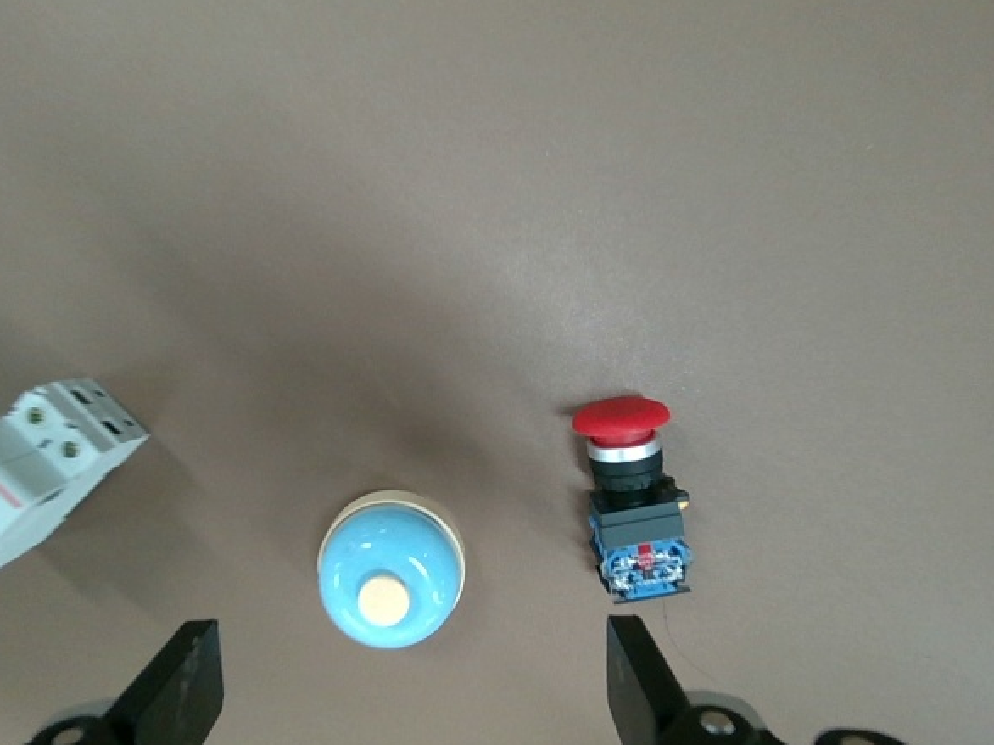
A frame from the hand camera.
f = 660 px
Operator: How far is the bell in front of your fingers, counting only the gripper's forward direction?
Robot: Around 8.9 cm.
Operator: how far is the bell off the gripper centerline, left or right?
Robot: Left 1.3 cm.
